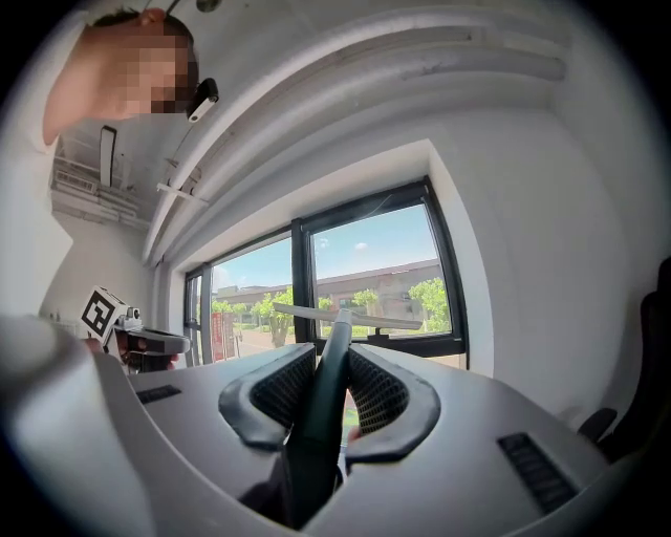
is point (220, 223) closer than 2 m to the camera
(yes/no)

Yes.

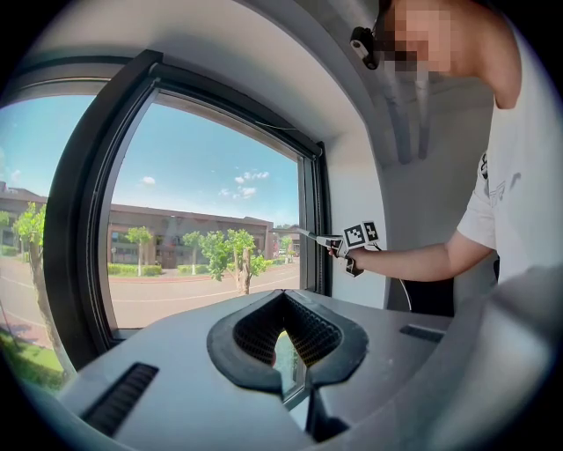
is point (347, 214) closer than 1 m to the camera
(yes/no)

Yes.

